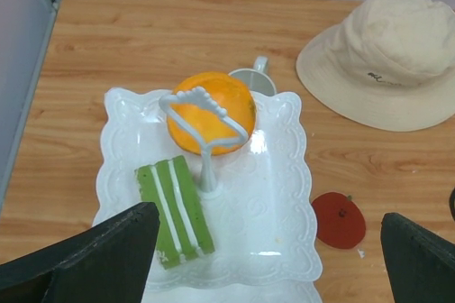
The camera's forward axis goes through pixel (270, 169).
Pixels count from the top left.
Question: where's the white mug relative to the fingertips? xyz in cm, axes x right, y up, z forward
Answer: -1.9, 14.2, 38.3

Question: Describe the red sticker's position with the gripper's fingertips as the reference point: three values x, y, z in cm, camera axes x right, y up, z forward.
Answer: 9.6, -5.3, 39.6

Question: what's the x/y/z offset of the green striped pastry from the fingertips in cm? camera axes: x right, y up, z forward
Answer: -6.0, -0.7, 9.0

